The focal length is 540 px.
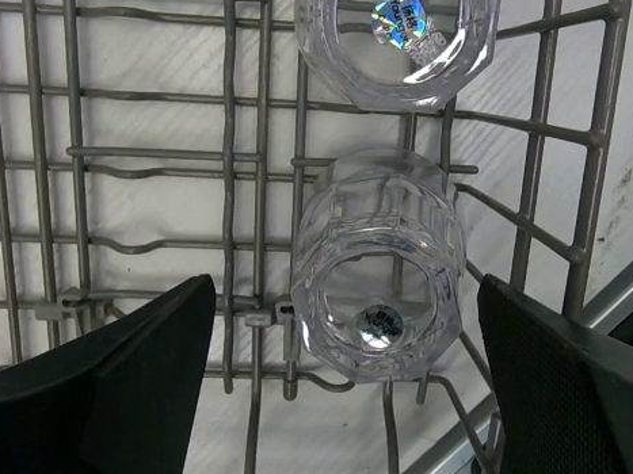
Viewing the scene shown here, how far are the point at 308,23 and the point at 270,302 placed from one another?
0.128 metres

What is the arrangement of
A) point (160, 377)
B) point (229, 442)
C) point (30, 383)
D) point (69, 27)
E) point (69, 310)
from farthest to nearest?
1. point (229, 442)
2. point (69, 310)
3. point (69, 27)
4. point (160, 377)
5. point (30, 383)

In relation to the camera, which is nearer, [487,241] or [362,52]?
[362,52]

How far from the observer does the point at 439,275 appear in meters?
0.144

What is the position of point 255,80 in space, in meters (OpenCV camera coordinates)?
(-0.023, -0.060, 0.203)

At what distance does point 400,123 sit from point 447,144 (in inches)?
0.79

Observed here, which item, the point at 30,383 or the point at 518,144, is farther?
the point at 518,144

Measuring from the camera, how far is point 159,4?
7.70 inches

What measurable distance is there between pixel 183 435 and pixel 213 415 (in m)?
0.123

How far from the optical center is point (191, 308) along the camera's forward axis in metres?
0.129

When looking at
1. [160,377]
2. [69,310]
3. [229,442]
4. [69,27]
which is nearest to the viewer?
[160,377]

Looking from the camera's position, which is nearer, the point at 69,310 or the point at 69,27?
the point at 69,27

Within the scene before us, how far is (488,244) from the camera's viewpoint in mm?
221

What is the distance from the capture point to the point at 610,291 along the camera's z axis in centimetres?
22.9

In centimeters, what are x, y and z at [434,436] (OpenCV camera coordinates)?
(5.5, 9.3, 24.8)

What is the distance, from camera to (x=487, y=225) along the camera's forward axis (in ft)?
0.718

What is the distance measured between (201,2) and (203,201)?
0.075 metres

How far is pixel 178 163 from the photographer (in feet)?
0.693

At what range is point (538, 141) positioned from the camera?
15.3 cm

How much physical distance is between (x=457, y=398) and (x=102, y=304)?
0.157 meters

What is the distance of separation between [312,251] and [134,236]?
0.102 meters

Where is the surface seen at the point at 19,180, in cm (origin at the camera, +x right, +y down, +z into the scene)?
(-11.5, -2.2, 21.3)

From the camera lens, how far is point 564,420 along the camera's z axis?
8.9cm
